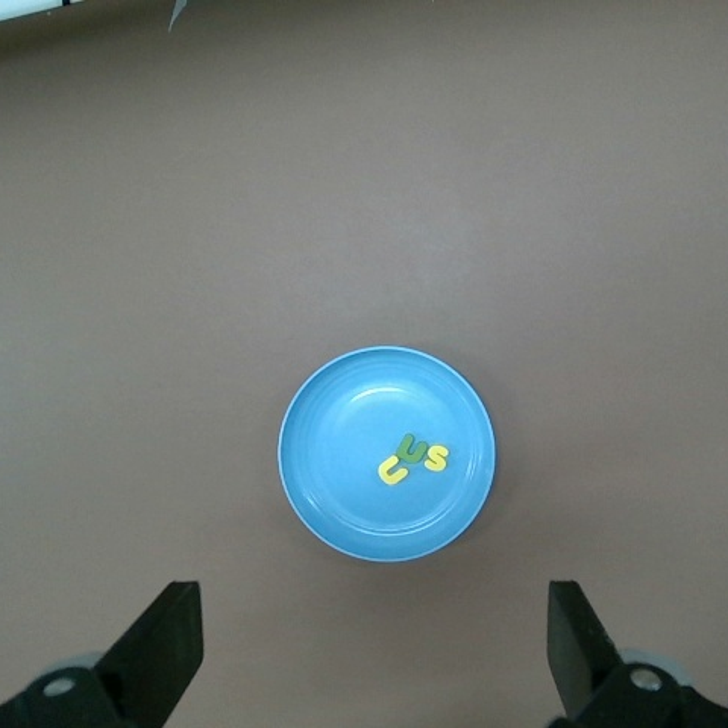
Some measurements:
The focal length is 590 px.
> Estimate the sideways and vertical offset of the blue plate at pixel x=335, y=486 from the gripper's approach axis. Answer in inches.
Move the gripper 2.5 inches to the left and 3.2 inches down.
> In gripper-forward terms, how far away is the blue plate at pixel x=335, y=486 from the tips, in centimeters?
About 38.5 centimeters, forward only.
